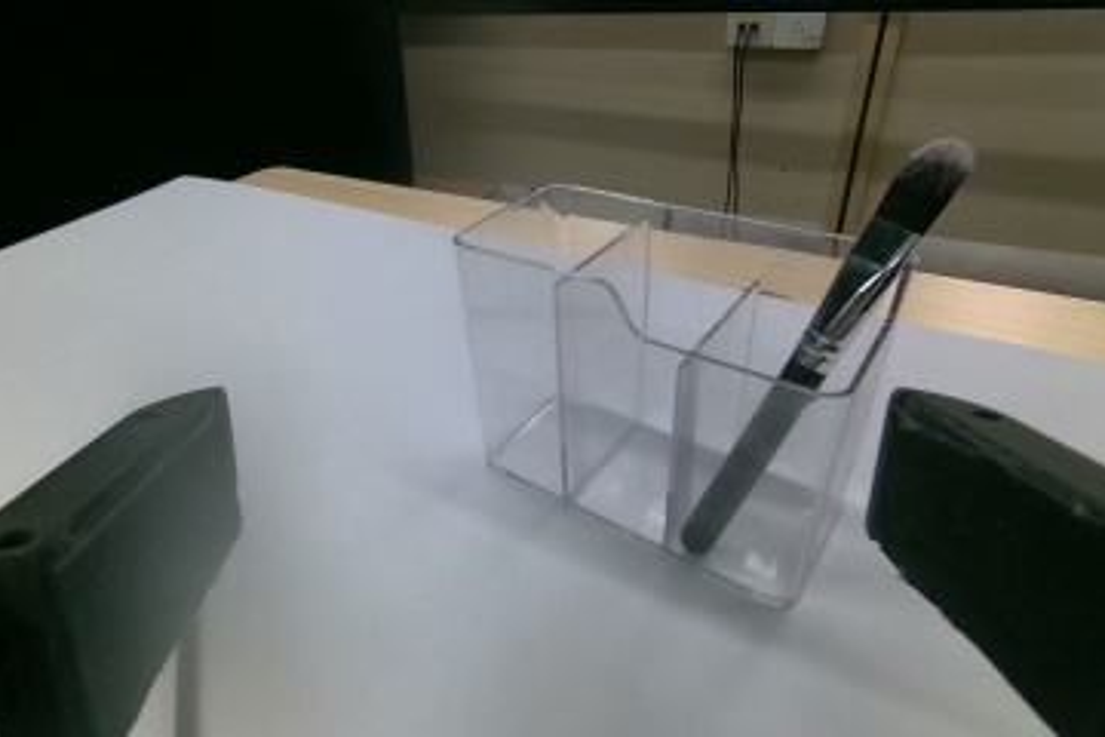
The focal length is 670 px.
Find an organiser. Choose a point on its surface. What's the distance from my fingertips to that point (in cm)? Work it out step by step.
Where the fingertips would meet: pixel (545, 418), depth ≈ 11.2 cm
Organiser: pixel (630, 351), depth ≈ 19.3 cm
Ahead = object depth − fingertip depth = 19.3 − 11.2 = 8.1 cm
Right of the fingertips ≈ 3.1 cm
Down from the fingertips ≈ -1.3 cm
Distance = √(ahead² + right² + down²) = √(8.1² + 3.1² + (-1.3)²) = 8.8 cm
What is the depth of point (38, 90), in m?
0.800
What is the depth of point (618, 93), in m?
1.440
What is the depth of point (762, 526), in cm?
19.5
